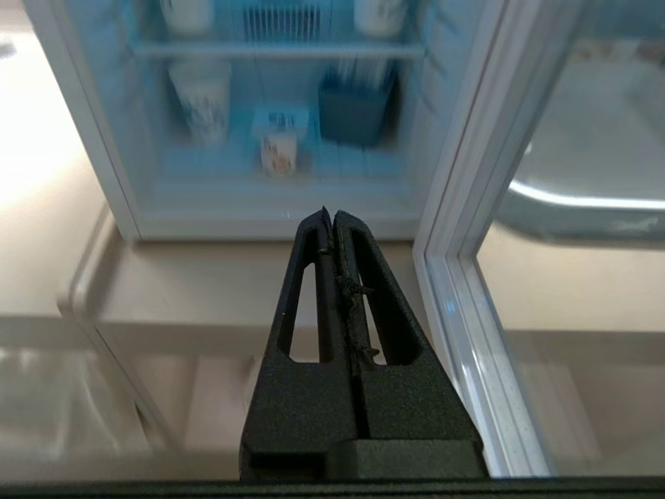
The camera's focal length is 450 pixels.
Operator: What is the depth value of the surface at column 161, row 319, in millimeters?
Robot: Approx. 467 millimeters.
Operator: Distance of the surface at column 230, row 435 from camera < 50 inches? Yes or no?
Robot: Yes.
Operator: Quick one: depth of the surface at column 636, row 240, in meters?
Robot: Approx. 0.59 meters.
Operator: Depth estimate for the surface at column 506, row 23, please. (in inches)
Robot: Approx. 12 inches.
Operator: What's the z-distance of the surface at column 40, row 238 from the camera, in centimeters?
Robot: Approx. 52 centimeters.
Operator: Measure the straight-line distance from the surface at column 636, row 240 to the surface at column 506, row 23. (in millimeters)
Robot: Approx. 417 millimeters.
